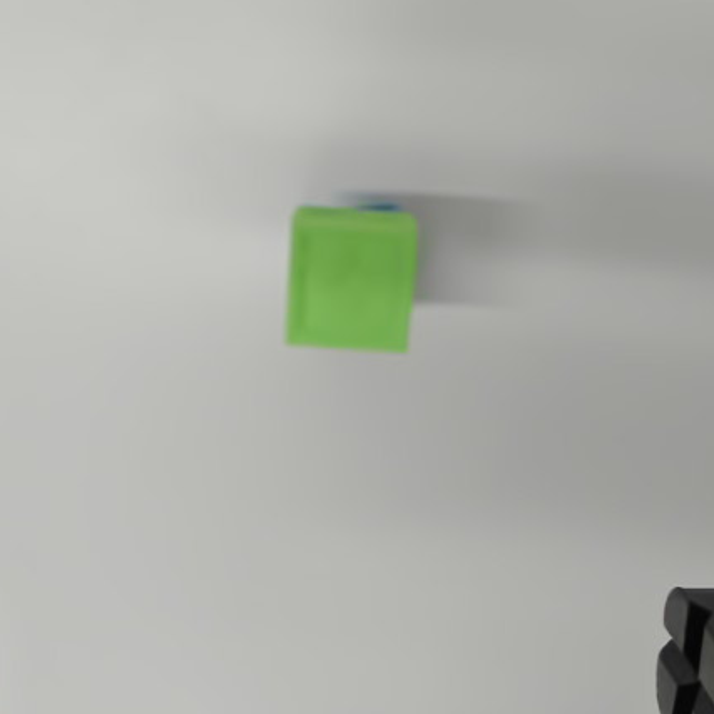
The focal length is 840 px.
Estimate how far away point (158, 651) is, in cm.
53.5
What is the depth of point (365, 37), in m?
0.429
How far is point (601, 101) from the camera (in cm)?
43.6
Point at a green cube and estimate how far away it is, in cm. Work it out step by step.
Pixel: (351, 255)
Opposite edges: (290, 275), (413, 282)
Span in the image = sqrt((413 - 290)^2 + (282 - 275)^2) = 123 px
Actual span ≈ 5.3 cm
Depth = focal length * actual span / span in the image = 840 * 5.3 / 123 = 36.2 cm
